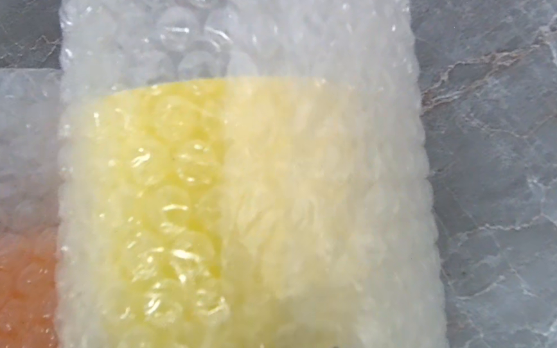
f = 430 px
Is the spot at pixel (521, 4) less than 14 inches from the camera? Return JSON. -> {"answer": true}
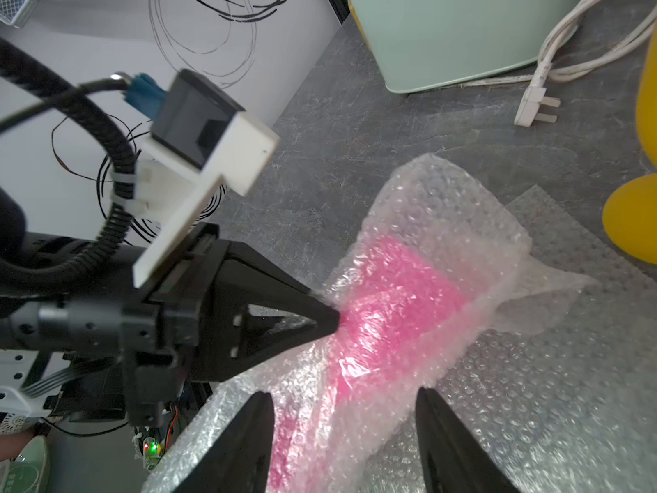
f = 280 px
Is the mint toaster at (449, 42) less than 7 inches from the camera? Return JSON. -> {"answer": false}
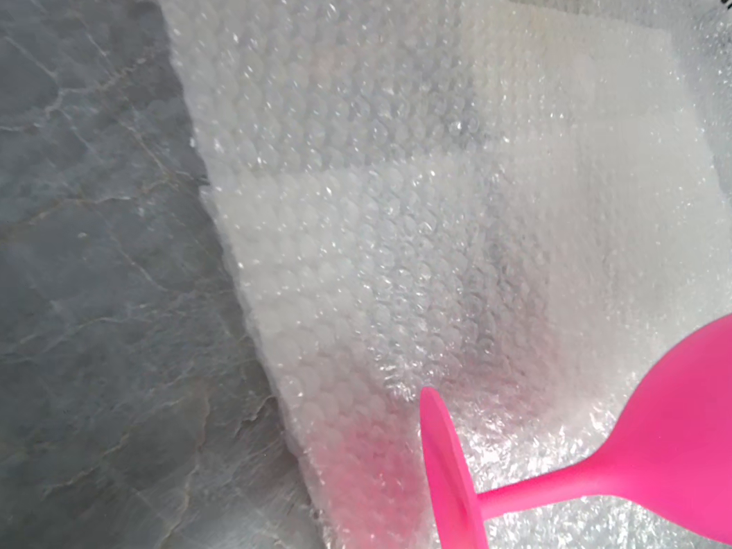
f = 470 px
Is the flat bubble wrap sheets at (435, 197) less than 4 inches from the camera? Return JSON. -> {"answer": false}
